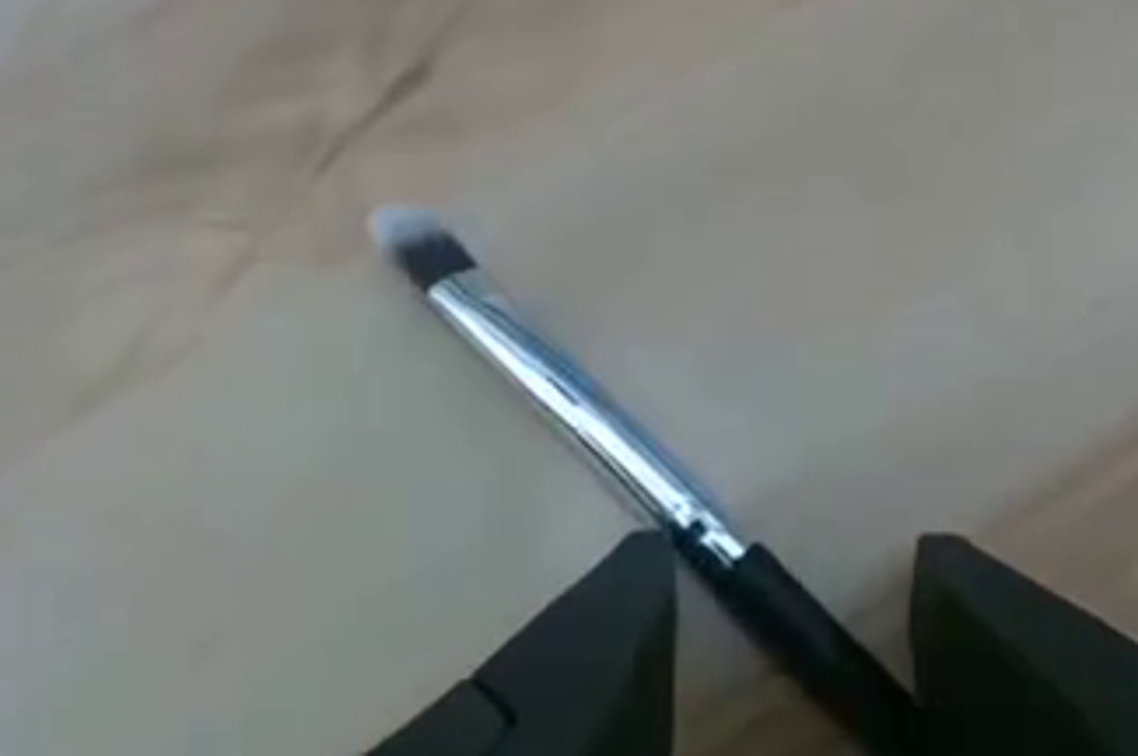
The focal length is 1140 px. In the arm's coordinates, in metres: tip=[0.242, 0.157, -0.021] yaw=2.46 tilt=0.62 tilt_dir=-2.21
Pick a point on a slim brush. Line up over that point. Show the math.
Slim brush: pixel (586, 421)
Spot straight below the gripper: (802, 593)
Gap right in the picture ≈ -0.019 m
Gap up in the picture ≈ 0.014 m
Picture right, in the arm's axes = (cos(yaw), sin(yaw)) = (cos(2.46), sin(2.46)) = (-0.777, 0.630)
Picture up, in the arm's axes = (-sin(yaw), cos(yaw)) = (-0.630, -0.777)
Move = gap right × picture right + gap up × picture up = -0.019 × (-0.777, 0.630) + 0.014 × (-0.630, -0.777) = (0.006, -0.023) m
Target = tip + move = (0.242, 0.157) + (0.006, -0.023) = (0.248, 0.134) m
Distance to move = √(0.006² + (-0.023)²) = 0.024 m
Lined up to begin with (within 0.02 m)? 0.024 ≥ 0.02, so no
